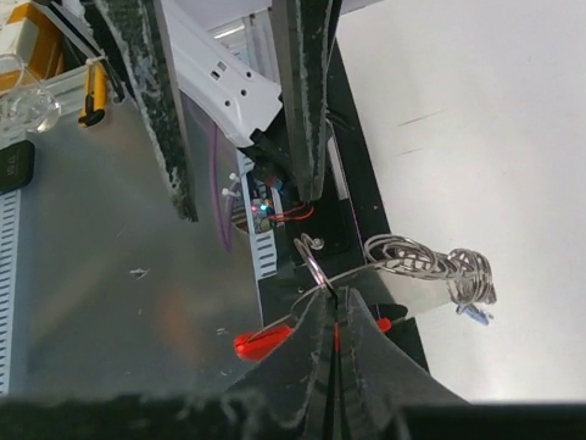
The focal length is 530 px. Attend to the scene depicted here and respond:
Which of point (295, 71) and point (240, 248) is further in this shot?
point (240, 248)

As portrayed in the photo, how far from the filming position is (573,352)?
471mm

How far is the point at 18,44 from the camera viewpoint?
1168 millimetres

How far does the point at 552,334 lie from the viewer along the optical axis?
483 millimetres

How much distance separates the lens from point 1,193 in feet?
2.641

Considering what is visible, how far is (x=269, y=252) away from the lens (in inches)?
24.41

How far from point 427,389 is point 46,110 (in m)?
0.871

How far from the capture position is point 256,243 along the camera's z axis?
0.632 m

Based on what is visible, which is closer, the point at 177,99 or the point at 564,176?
the point at 177,99

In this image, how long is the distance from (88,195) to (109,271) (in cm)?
12.6

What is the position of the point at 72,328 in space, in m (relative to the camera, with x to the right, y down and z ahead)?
(-0.270, 0.134, 0.670)

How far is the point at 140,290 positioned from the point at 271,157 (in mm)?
246

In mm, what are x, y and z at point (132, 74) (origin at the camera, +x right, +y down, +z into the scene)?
(-36, -33, 123)

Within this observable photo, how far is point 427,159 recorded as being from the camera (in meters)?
0.604

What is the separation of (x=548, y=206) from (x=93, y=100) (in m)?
0.639

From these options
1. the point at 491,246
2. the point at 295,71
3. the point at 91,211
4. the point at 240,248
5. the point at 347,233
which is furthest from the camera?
the point at 91,211

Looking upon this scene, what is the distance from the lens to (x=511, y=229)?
53.8 cm

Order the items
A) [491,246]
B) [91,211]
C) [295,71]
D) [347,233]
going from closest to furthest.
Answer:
[295,71] < [491,246] < [347,233] < [91,211]

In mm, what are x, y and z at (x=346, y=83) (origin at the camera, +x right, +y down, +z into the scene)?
(71, -177, 685)

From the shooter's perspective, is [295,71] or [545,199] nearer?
[295,71]

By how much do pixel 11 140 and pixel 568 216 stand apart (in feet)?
2.600

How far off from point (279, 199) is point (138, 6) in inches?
20.64

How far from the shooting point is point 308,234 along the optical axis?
611mm
